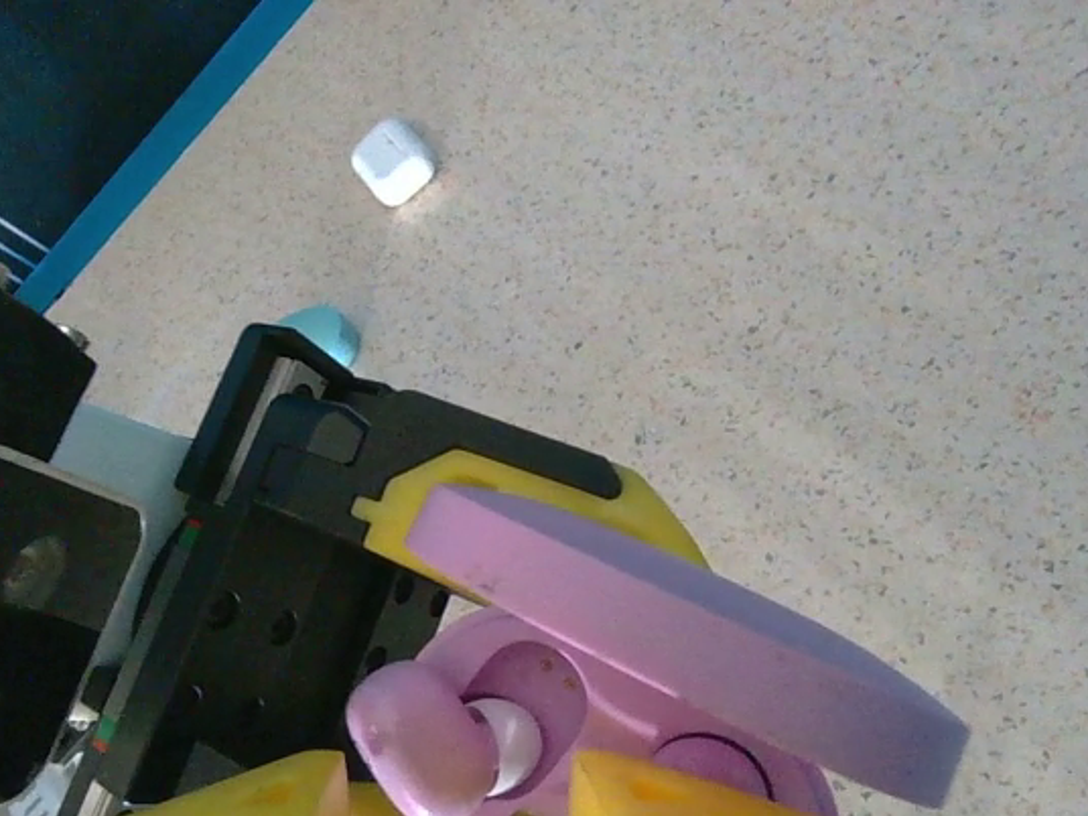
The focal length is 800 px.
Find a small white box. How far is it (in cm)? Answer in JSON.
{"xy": [394, 163], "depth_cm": 48.4}
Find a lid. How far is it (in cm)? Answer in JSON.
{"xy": [666, 620], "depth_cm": 8.1}
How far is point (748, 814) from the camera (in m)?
0.072
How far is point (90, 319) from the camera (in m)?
0.613
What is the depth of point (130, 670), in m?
0.144
